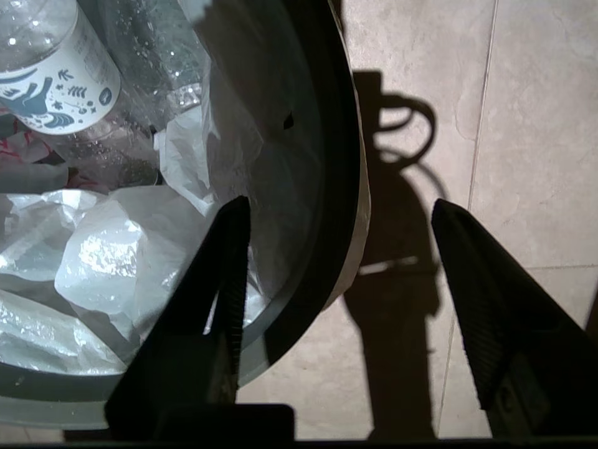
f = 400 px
From this vantage point, how far off is point 417,204 (m)? No need to be exact. -> 0.45
how far past point 56,63 is point 374,62, depth-wise
(in m) No need to be exact. -> 0.19
What's the distance from my viewpoint to point 443,377 (m)? No need to be exact. -> 0.54
Estimate depth: point 419,255. (in m) No need to be exact. -> 0.47
Am I right that point 20,378 is closer to the camera than point 551,74, or not? Return a boolean. -> True
